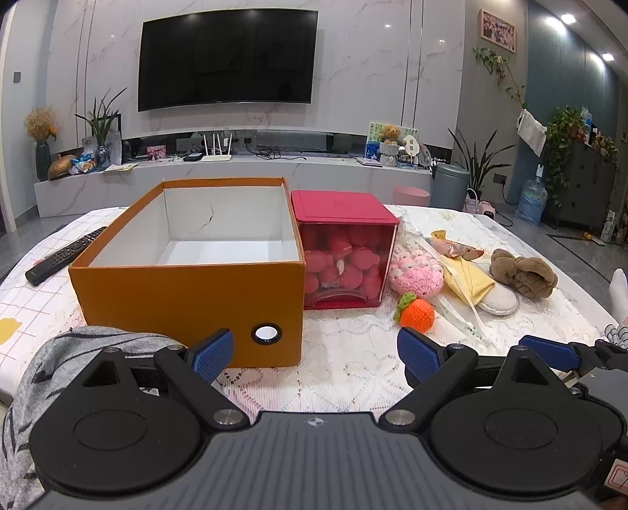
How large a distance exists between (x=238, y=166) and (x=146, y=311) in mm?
1647

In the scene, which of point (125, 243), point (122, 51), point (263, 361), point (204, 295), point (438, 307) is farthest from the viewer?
point (122, 51)

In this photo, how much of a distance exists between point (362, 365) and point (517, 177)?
9.485 ft

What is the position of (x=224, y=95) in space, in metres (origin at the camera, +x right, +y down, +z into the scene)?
(-0.581, -1.070, 1.600)

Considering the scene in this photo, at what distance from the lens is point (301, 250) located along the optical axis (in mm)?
254

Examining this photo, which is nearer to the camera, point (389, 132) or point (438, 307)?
point (438, 307)

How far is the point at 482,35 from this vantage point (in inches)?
62.33

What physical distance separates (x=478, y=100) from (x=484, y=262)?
2167 millimetres

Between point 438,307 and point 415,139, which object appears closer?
point 438,307

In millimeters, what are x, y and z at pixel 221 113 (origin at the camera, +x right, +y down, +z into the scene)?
(-635, -1006, 1736)

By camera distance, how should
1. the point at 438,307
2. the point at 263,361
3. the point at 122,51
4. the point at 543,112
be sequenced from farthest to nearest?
the point at 543,112
the point at 122,51
the point at 438,307
the point at 263,361

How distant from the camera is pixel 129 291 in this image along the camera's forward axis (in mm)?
220

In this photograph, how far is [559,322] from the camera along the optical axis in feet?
1.152

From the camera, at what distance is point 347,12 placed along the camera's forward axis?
1472 millimetres

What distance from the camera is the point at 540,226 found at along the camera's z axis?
2260 mm

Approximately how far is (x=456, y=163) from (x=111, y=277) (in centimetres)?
248.8

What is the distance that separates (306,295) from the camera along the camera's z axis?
0.367 metres

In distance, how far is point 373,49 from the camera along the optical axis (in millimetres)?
1637

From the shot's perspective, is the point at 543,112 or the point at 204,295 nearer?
the point at 204,295

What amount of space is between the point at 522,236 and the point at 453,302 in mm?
2175

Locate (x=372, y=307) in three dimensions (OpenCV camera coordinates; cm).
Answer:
(7.3, 5.7, 38.1)

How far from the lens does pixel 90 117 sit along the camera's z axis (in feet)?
4.955

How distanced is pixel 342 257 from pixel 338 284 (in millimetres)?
37
